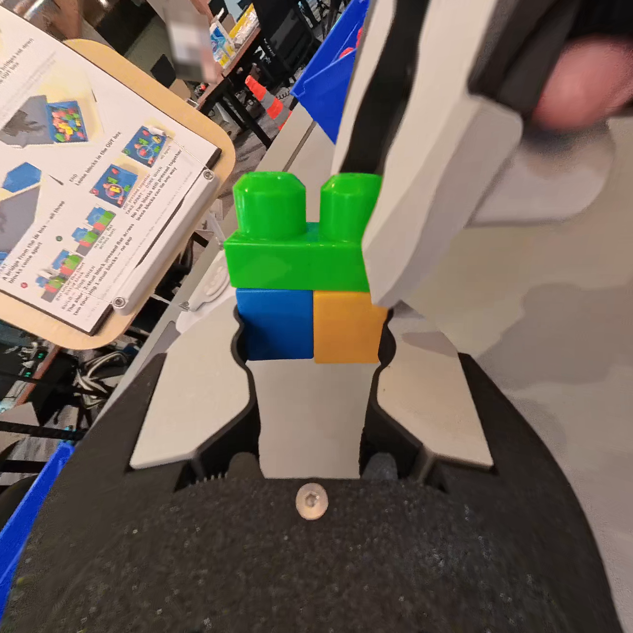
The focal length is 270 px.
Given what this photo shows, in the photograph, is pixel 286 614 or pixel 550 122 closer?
pixel 286 614

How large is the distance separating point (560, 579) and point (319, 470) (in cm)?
18.9

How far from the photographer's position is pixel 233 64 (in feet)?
6.686

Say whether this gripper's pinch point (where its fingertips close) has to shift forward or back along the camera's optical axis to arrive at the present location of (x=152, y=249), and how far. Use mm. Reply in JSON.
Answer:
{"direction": "forward", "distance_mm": 174}

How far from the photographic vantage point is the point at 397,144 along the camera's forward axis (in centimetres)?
6.9

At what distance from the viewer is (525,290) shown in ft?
0.591

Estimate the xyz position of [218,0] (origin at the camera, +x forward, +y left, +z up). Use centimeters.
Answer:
(337.6, 124.3, 402.1)

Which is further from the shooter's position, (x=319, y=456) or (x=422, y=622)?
(x=319, y=456)

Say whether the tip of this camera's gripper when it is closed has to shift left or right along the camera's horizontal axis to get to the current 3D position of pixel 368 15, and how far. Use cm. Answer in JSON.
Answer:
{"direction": "right", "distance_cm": 2.1}

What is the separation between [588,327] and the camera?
15.2 centimetres

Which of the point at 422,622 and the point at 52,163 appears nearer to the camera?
the point at 422,622

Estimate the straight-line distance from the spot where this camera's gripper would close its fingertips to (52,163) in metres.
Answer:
0.387

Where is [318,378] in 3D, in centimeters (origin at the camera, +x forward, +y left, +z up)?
(25.4, -0.2, -5.9)

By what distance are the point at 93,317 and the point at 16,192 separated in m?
0.162

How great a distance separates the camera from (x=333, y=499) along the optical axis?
0.049 meters

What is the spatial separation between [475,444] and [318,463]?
0.180 m

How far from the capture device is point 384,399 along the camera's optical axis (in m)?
0.073

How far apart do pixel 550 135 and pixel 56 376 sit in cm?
267.1

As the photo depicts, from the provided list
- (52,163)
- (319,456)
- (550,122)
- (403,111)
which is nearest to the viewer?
(550,122)

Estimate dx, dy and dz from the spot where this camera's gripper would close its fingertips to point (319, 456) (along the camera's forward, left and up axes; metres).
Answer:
(0.073, -0.004, -0.123)

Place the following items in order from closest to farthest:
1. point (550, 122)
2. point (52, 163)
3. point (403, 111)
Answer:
1. point (550, 122)
2. point (403, 111)
3. point (52, 163)

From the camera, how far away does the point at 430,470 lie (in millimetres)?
62

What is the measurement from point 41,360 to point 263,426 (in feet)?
7.562

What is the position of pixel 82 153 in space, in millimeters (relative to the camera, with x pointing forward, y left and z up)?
(317, 280, 195)

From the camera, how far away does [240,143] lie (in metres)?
4.088

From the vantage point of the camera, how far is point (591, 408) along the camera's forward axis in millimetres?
137
